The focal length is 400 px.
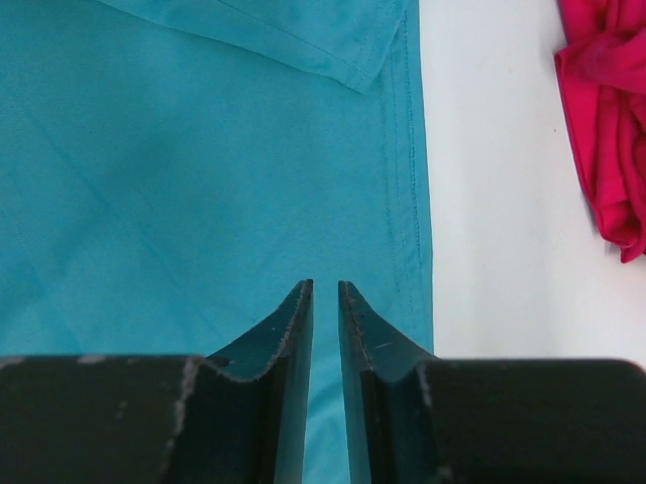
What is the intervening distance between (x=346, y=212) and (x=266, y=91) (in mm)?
87

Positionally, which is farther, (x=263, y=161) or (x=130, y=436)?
(x=263, y=161)

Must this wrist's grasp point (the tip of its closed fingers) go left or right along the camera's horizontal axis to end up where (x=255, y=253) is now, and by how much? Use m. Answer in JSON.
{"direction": "left", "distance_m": 0.043}

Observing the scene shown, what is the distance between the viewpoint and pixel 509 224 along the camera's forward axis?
292 millimetres

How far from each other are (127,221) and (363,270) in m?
0.148

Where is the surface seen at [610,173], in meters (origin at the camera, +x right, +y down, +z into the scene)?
(0.208, -0.052, 0.287)

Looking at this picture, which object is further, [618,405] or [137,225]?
[137,225]

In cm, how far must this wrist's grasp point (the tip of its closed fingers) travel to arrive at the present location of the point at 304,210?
10.7

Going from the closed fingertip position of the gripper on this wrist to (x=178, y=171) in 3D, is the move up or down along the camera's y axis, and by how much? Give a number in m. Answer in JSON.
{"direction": "up", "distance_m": 0.058}

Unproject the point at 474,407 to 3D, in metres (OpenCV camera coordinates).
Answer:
(0.012, 0.013, 0.031)

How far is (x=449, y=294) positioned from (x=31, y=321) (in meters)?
0.266

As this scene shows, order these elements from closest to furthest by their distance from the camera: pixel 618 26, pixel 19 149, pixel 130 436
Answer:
pixel 130 436 < pixel 19 149 < pixel 618 26

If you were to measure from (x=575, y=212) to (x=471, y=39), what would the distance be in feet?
0.511

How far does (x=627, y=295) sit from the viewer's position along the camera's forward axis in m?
0.340

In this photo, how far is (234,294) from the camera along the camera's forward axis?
0.814ft

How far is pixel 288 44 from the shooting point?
221 mm

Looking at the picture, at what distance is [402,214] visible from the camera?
263mm

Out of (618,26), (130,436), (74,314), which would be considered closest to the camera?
(130,436)

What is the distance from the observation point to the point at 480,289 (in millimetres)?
297

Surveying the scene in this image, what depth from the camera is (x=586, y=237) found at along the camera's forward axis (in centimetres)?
31.4

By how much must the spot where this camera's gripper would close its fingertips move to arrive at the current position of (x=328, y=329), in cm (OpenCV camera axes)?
(0.2, 4.1, 12.0)

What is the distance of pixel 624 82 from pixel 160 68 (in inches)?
10.74

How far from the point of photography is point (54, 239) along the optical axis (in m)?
0.214

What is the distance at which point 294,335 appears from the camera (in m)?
0.092

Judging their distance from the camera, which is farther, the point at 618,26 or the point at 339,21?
the point at 618,26

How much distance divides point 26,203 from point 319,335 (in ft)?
0.610

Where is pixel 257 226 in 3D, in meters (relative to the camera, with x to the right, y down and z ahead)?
(-0.043, -0.011, 0.243)
